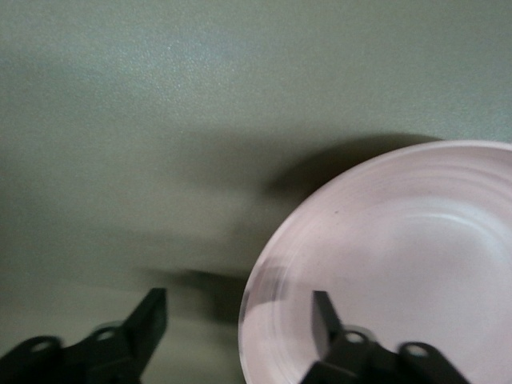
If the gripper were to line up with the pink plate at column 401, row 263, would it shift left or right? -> Right
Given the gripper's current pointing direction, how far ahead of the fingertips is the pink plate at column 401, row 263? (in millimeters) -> 11 mm
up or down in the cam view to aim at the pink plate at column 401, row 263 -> Up
